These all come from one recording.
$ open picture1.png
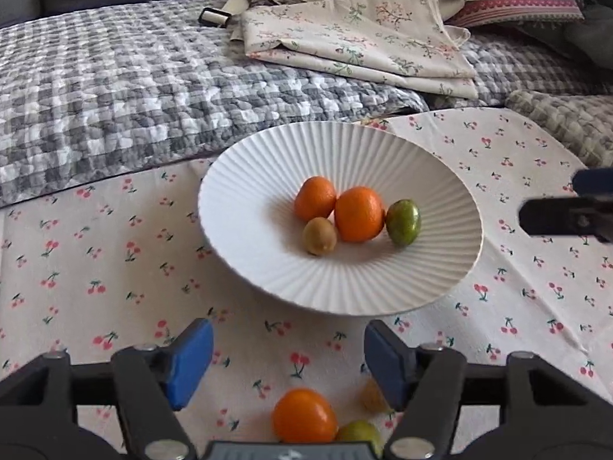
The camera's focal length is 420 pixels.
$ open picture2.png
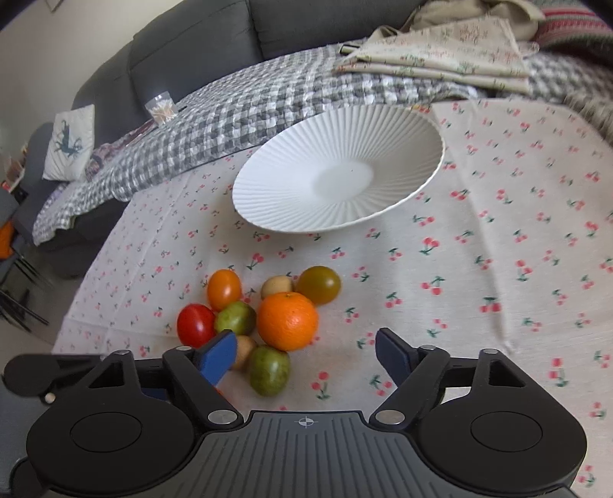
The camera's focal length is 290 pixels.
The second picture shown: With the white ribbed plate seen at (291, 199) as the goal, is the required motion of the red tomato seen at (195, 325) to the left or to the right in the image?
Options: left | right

right

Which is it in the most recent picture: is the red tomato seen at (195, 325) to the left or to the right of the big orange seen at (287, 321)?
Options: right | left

left

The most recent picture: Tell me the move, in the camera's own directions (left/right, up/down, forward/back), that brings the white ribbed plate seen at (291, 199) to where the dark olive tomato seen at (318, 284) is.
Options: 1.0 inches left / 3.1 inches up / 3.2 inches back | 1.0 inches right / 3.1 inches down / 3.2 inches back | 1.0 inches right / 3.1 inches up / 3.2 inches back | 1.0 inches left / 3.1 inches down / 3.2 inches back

1.0 inches right / 3.1 inches down / 3.2 inches back

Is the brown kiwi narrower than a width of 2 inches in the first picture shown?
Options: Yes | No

Yes

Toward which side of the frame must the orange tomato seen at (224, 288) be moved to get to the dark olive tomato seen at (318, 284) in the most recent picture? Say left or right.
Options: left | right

right

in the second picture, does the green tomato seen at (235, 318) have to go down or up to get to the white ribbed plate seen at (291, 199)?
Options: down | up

up

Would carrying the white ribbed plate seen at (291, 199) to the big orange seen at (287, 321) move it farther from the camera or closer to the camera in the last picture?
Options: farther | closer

closer

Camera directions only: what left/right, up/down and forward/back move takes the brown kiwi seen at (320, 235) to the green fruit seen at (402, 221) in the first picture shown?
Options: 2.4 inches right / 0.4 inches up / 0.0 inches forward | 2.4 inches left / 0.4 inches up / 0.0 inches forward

2.4 inches right / 0.4 inches up / 0.0 inches forward

